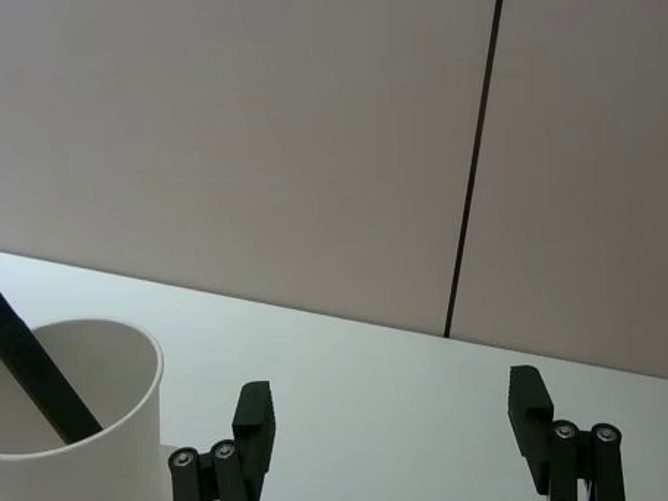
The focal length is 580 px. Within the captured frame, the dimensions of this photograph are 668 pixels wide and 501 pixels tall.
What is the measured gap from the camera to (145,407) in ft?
0.862

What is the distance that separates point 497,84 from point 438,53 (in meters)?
0.043

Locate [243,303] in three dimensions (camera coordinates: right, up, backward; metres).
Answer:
(-0.077, -0.046, -0.508)

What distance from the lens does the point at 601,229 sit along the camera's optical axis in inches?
15.48

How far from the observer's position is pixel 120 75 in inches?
17.19

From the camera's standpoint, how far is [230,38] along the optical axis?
0.397 m

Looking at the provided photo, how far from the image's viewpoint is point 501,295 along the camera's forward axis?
1.455ft

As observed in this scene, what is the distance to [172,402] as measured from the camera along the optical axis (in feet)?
1.374

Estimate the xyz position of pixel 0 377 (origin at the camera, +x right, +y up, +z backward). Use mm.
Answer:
(-153, -58, -280)

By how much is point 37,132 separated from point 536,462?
1.546 ft

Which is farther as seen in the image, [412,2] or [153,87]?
[153,87]

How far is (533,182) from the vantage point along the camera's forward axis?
0.389m

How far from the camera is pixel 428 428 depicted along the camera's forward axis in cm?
39.9

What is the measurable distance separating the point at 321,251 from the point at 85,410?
224mm

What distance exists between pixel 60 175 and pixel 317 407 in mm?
295

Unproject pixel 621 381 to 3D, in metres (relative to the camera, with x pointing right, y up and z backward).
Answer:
(0.224, -0.102, -0.437)

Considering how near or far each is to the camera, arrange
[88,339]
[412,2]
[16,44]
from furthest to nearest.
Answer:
[16,44]
[412,2]
[88,339]

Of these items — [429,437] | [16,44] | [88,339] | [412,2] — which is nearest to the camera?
[88,339]

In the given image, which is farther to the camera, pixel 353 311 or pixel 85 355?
pixel 353 311

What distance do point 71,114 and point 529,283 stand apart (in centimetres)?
38.3

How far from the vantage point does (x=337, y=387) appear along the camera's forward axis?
0.429 m

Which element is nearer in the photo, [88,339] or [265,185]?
[88,339]

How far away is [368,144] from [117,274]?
275 millimetres
